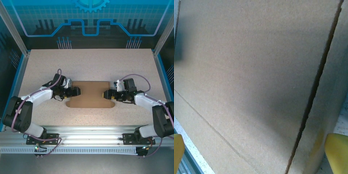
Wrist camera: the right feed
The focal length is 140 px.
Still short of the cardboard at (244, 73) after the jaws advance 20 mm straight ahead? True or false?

true

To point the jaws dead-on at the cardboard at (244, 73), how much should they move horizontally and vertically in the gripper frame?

left: 8 mm, up: 29 mm

